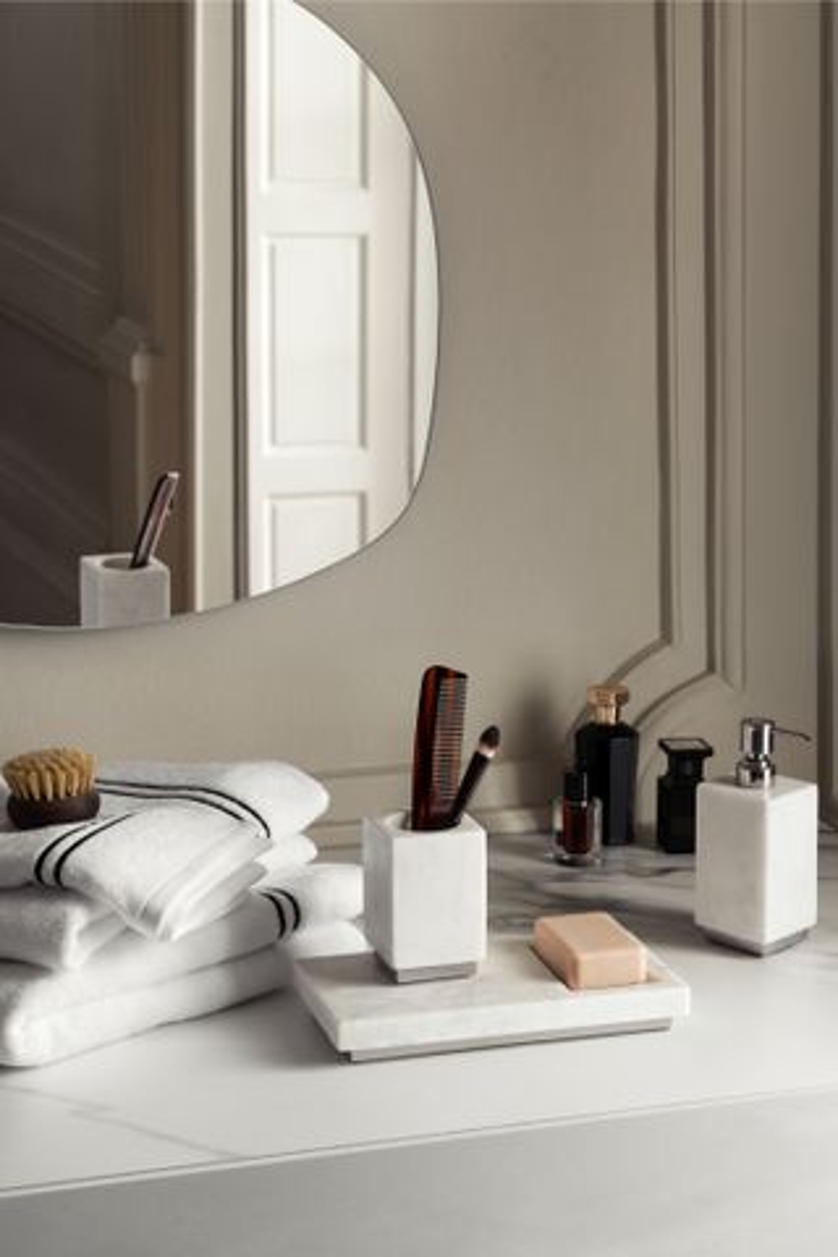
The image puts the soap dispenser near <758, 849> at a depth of 2.2 meters.
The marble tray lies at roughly 2.0 meters from the camera.
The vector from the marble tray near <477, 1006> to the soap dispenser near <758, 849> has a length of 0.3 meters.
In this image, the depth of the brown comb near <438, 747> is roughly 2.1 meters.
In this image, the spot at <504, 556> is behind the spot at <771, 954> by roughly 0.3 meters.
